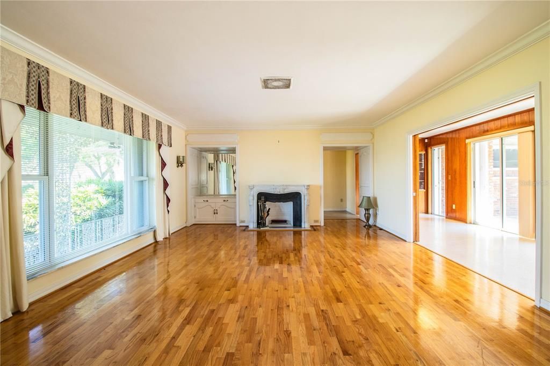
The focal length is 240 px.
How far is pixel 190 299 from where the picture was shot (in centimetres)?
239

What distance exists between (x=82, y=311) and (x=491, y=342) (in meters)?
3.38

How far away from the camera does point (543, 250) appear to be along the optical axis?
2184mm

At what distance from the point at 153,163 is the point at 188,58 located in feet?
8.95

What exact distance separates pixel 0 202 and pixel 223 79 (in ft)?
8.26

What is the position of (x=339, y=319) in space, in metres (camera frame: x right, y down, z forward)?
(0.55, 1.16, 2.02)

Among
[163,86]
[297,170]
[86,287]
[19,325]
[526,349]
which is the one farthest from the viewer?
[297,170]

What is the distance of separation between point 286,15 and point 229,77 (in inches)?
53.5

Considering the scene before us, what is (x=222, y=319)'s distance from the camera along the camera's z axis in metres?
2.03

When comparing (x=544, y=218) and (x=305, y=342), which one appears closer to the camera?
(x=305, y=342)

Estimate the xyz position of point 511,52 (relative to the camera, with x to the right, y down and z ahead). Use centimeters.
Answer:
(239, -132, 240)

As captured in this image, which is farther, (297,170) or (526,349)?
(297,170)

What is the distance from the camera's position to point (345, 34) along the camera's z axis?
2.17 m

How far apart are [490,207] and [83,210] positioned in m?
8.26

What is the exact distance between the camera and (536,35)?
2145mm

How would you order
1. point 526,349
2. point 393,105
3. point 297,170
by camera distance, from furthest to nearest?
point 297,170
point 393,105
point 526,349

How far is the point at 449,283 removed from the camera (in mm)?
2723

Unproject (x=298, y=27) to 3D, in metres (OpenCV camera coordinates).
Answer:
(0.21, -1.36, 2.07)

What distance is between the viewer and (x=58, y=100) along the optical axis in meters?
2.55

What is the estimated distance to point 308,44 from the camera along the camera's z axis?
2340 millimetres

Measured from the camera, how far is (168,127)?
203 inches

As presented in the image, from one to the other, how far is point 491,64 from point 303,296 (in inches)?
128
